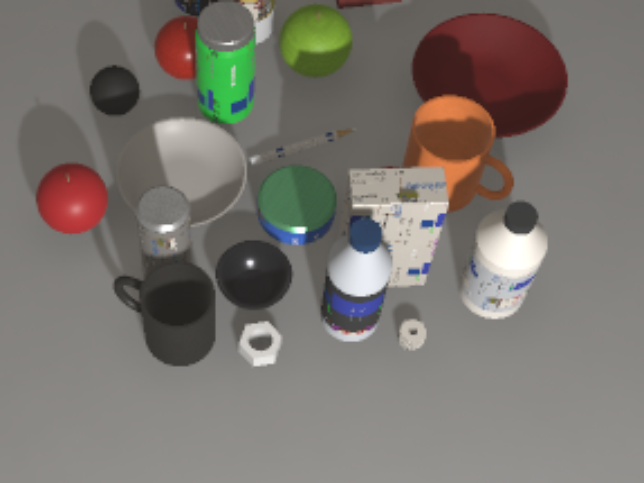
From the viewpoint of this photo, the spot at [221, 158] is 4 feet away.
From where the picture was taken, the bowl at [185, 165] is about 4 feet away.
The picture puts the box at [400, 214] at a depth of 4 feet.
Out of the spot at [366, 10] and the spot at [173, 347], the one further from the camera is the spot at [366, 10].
